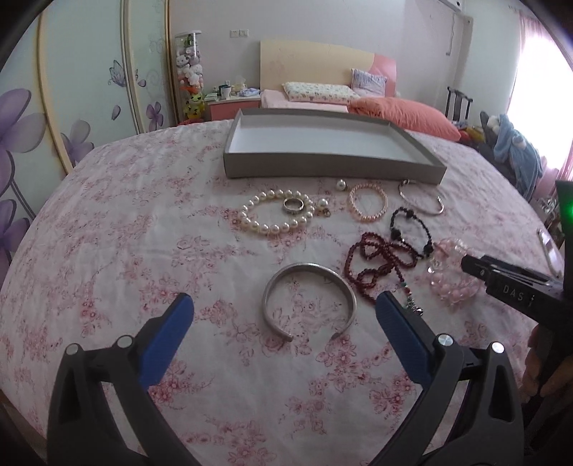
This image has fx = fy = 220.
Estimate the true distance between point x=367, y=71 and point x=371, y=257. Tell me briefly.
~247.7 centimetres
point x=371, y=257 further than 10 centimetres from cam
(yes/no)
Yes
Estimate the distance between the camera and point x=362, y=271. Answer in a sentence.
I'd say 17.5 centimetres.
